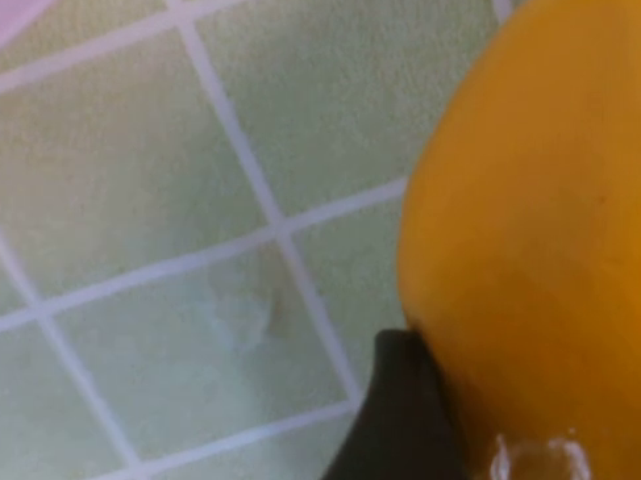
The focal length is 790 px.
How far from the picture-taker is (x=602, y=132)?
3.23 inches

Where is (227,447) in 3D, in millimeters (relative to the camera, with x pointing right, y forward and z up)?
(-19, 162, -42)

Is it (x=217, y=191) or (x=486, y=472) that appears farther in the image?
(x=217, y=191)

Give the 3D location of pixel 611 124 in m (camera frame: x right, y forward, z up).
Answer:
(0.030, 0.082, 0.012)

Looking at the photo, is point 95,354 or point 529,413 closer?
point 529,413

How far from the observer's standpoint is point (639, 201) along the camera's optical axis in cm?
8.0

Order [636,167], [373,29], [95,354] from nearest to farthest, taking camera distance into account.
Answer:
[636,167], [373,29], [95,354]

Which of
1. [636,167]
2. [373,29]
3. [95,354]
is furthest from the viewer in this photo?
[95,354]

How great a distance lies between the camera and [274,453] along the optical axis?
0.531 feet

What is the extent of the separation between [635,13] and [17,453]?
0.141m

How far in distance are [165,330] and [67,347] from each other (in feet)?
0.063

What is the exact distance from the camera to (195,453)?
16.2cm

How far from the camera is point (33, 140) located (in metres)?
0.138

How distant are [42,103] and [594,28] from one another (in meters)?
0.091

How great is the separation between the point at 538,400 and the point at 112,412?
0.098 meters

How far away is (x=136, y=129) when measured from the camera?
13.6cm

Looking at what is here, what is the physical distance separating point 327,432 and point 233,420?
0.061 feet

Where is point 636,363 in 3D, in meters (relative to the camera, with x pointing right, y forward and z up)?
(0.032, 0.082, -0.013)

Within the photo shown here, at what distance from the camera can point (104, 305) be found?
150 millimetres

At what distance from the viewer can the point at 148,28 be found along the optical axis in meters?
0.129

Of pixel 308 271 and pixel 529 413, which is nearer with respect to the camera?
pixel 529 413

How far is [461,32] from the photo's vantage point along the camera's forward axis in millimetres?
128
